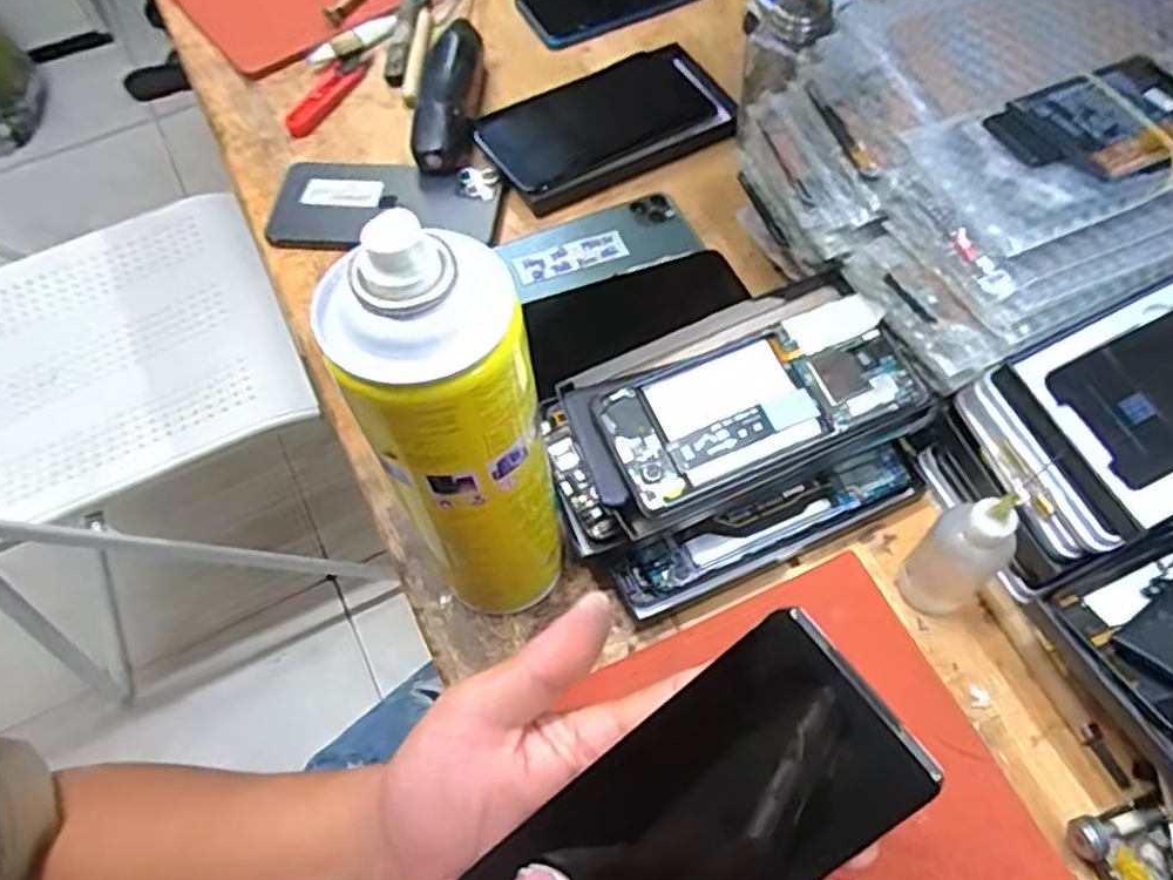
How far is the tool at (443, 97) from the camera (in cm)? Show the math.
Edge pixels: (465, 18), (432, 177)
Actual size across the view ~ 11.9 cm
Apparent size = sqrt((465 - 432)**2 + (177 - 18)**2) = 162 px
Focal length ~ 780 px
Distance from the camera = focal length * actual size / apparent size = 780 * 11.9 / 162 = 57.3 cm
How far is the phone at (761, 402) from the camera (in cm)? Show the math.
Edge pixels: (615, 470), (893, 344)
Actual size across the view ~ 15.4 cm
Apparent size = sqrt((893 - 615)**2 + (470 - 344)**2) = 305 px
Distance from the camera = focal length * actual size / apparent size = 780 * 15.4 / 305 = 39.4 cm
